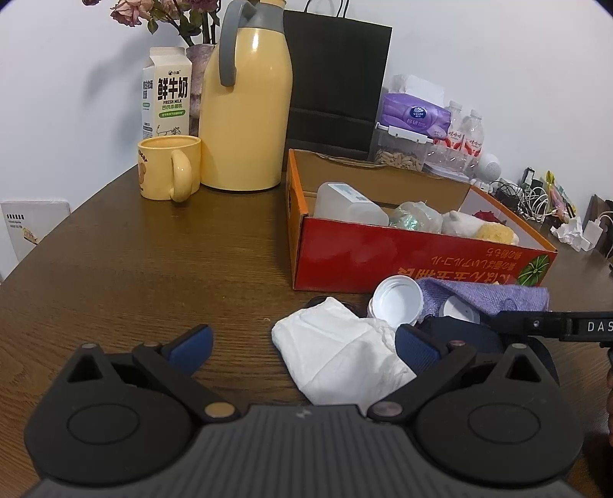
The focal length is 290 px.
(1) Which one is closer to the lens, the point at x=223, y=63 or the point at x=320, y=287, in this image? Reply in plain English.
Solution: The point at x=223, y=63 and the point at x=320, y=287 differ in depth, and the closer of them is the point at x=320, y=287.
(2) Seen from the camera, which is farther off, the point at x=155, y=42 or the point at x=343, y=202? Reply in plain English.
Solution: Comparing the point at x=343, y=202 and the point at x=155, y=42, the more distant object is the point at x=155, y=42.
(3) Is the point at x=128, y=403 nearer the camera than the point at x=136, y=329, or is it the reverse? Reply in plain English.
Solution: Between the point at x=128, y=403 and the point at x=136, y=329, the one that comes first in depth is the point at x=128, y=403.
